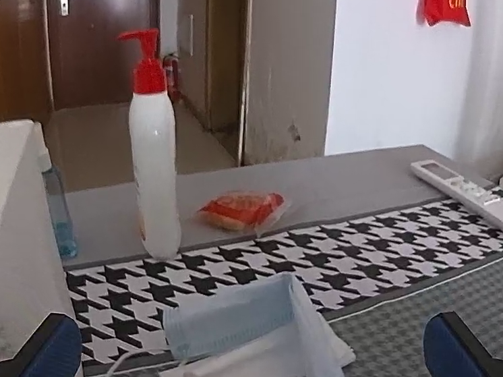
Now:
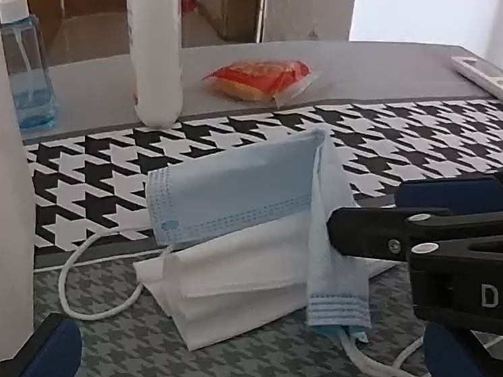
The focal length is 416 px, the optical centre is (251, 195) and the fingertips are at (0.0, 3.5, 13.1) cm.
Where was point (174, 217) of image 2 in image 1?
[186, 342]
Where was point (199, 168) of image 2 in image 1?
[200, 307]
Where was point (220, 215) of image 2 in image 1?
[219, 337]
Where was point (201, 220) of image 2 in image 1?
[206, 341]
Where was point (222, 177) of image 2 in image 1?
[217, 313]
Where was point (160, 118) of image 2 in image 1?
[164, 251]
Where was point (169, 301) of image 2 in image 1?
out of view
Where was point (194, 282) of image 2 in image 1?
out of view
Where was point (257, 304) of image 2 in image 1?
out of view
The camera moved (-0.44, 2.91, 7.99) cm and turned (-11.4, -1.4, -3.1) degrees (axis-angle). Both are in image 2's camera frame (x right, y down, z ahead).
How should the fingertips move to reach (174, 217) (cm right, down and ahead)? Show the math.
In image 1: (186, 342)
Lens distortion: too large to triangulate
Depth by eye ≈ 18.7 cm
Right of the camera = (x − centre x) × depth ÷ focal length = (174 − 251) × 18.7 ÷ 416 = -3.5 cm
Down from the camera = (y − centre y) × depth ÷ focal length = (217 − 195) × 18.7 ÷ 416 = 1.0 cm
Offset = (right, down, depth) − fingertips = (-3.5, 1.0, 18.7) − (0.0, 3.5, 13.1) = (-3.5, -2.5, 5.6) cm
Between the fingers? no
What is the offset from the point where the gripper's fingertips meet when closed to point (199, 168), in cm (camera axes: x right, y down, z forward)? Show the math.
In image 1: (200, 307)
Lens distortion: too large to triangulate
Depth by eye ≈ 18.2 cm
Right of the camera = (x − centre x) × depth ÷ focal length = (199 − 251) × 18.2 ÷ 416 = -2.3 cm
Down from the camera = (y − centre y) × depth ÷ focal length = (168 − 195) × 18.2 ÷ 416 = -1.2 cm
Offset = (right, down, depth) − fingertips = (-2.3, -1.2, 18.2) − (0.0, 3.5, 13.1) = (-2.3, -4.7, 5.1) cm
Between the fingers? no
